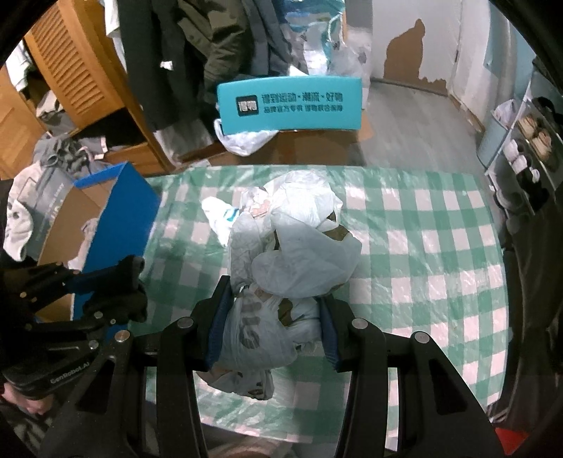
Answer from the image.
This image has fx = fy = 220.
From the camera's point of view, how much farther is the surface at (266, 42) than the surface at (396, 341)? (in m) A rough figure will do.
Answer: Something like 0.31 meters.
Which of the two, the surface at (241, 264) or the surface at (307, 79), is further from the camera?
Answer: My answer is the surface at (307, 79).
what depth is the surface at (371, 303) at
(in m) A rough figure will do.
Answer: It's roughly 0.25 meters from the lens.
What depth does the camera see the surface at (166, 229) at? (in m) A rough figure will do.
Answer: Its depth is about 0.33 meters.
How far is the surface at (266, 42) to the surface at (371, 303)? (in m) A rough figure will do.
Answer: 0.57 meters
